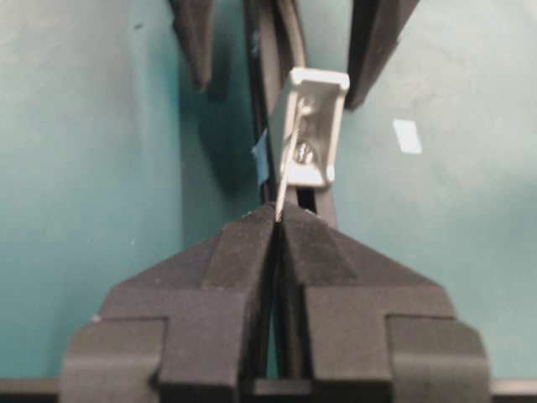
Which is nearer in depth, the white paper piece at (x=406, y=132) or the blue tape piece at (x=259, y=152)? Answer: The blue tape piece.
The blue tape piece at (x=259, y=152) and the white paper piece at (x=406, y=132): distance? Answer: Approximately 9.1 cm.
